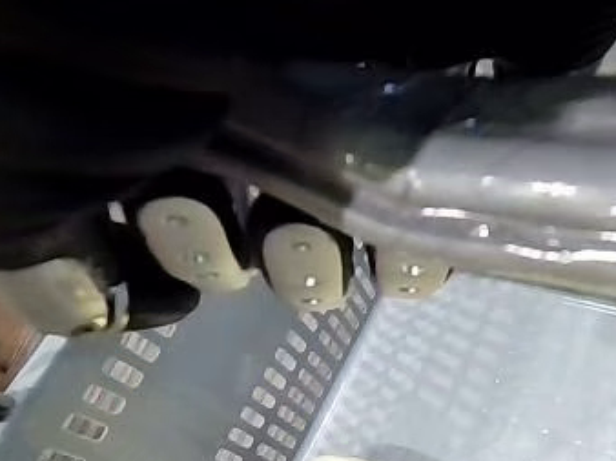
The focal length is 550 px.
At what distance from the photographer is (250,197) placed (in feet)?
0.28

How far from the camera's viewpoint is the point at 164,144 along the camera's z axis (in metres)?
0.06

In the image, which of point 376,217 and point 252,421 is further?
point 252,421

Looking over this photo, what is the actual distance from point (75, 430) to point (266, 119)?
20.5cm

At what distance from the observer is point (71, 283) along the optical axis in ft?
0.29

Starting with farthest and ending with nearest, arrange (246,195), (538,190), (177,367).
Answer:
(177,367) > (246,195) > (538,190)

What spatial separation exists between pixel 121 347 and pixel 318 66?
197 mm

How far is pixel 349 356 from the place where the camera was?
38.7 centimetres

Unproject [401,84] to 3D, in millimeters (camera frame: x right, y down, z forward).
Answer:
(11, -16, 65)

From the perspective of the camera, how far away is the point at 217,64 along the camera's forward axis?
0.06 metres

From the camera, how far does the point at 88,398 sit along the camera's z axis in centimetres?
22.6

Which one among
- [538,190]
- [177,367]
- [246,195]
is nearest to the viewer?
[538,190]

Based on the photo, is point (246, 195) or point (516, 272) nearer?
point (516, 272)

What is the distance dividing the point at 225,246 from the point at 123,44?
38 millimetres

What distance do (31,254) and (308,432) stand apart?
1.029 ft

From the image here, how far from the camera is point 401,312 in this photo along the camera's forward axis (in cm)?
39.3

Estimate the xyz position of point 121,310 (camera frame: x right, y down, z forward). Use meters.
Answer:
(-0.033, 0.014, 0.097)

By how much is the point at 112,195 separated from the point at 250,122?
2.0 centimetres

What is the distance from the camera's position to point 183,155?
68mm

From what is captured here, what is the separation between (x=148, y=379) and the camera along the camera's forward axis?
0.25 meters

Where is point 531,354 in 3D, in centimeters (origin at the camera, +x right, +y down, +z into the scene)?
(14.0, 7.7, 33.4)

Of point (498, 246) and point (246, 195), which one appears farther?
point (246, 195)
